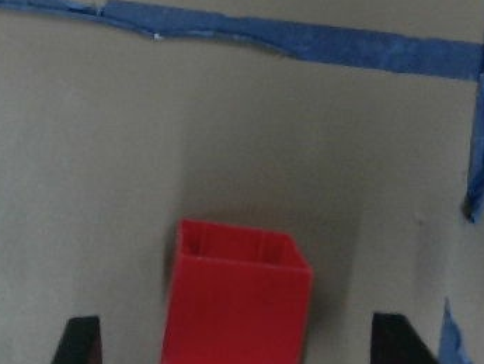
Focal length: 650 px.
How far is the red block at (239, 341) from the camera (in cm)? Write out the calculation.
True size ≈ 3.2 cm
Endpoints: (164, 331), (303, 350)
Size in the image = sqrt((303 - 164)^2 + (350 - 331)^2) = 140 px
Depth = focal length * true size / size in the image = 650 * 3.2 / 140 = 14.9 cm
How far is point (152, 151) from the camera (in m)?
0.176
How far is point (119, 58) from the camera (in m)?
0.174
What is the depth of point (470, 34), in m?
0.174
